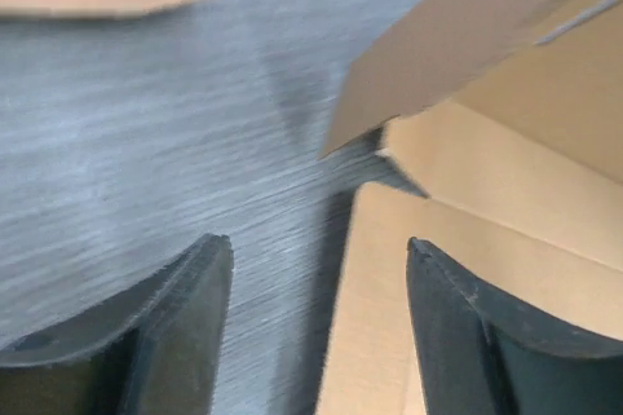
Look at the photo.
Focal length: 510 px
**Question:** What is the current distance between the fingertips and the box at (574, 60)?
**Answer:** My estimate: 161 mm.

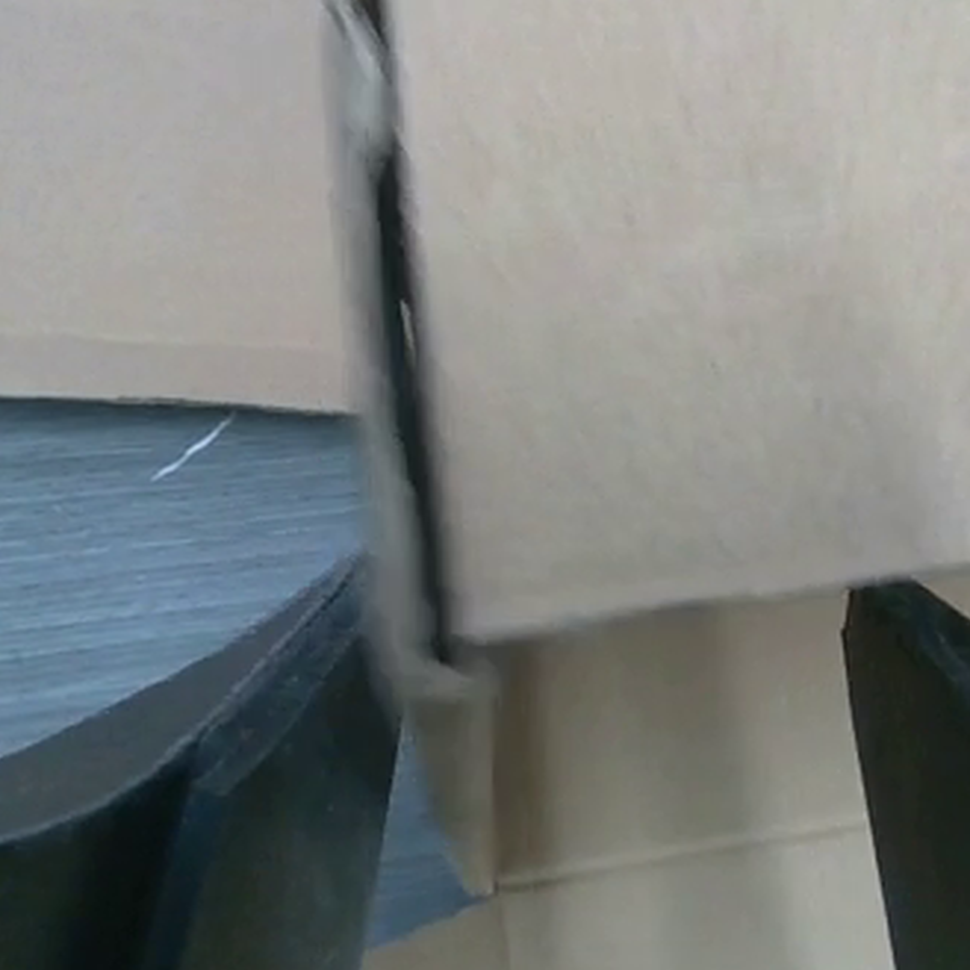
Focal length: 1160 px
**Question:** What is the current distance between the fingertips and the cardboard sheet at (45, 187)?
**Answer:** My estimate: 257 mm.

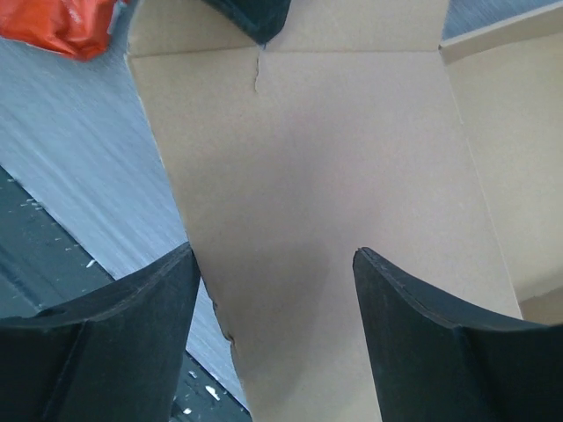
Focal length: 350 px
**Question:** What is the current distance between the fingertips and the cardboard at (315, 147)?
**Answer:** My estimate: 56 mm.

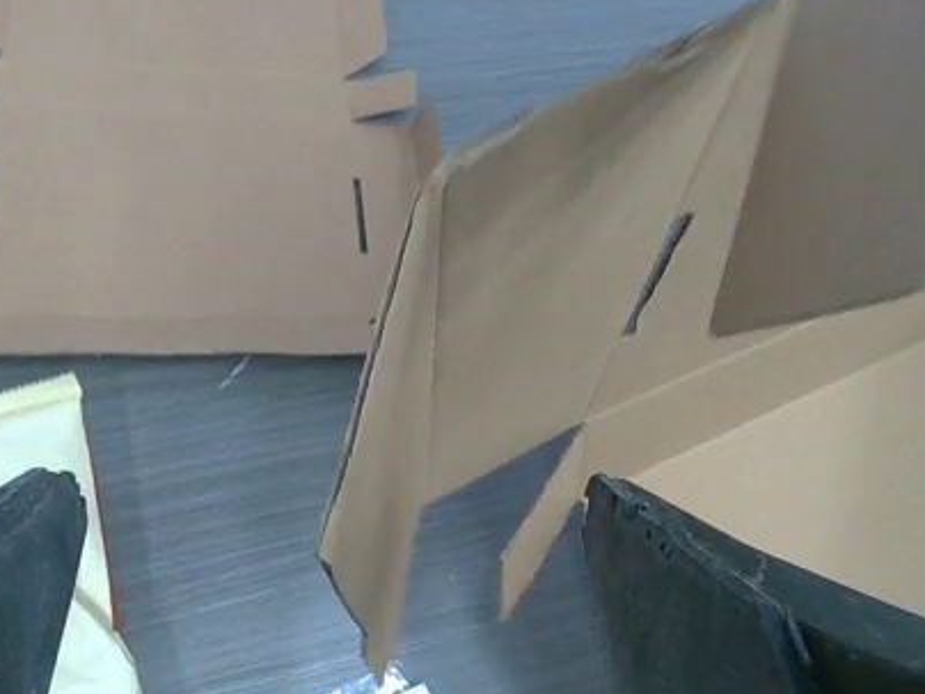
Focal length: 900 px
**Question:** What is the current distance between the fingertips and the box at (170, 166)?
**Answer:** My estimate: 374 mm.

